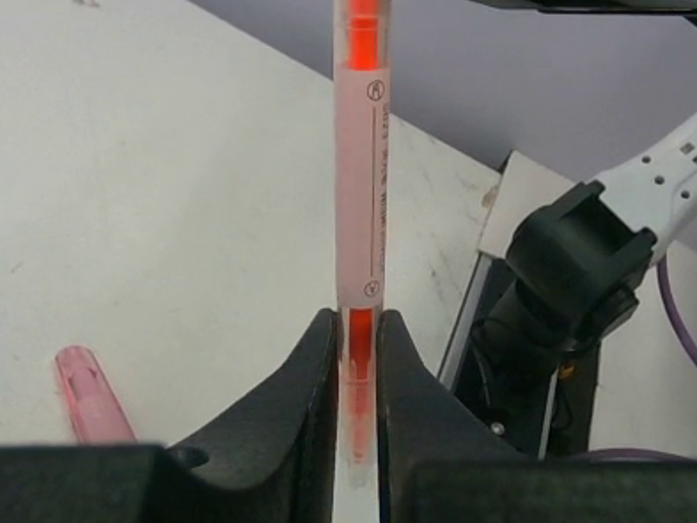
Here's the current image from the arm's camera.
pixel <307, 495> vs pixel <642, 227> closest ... pixel <307, 495>
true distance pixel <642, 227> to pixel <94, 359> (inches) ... 13
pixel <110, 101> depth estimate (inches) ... 23
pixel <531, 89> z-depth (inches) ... 28
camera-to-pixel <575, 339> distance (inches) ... 18
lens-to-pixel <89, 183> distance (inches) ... 20
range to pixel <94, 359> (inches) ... 16
